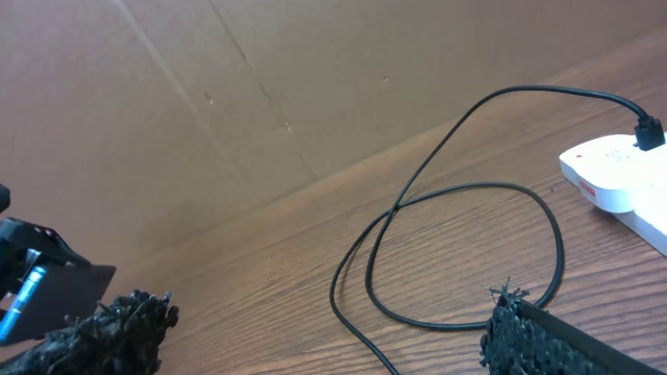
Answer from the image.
Prompt: Panning which way, right or left, would be sensible if you want the plug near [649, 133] centred in the shot?
(a) right (b) left
Response: a

Prompt: From which side should air be blown at the plug to move it away from the photo's middle, right or left?
(a) right (b) left
Response: b

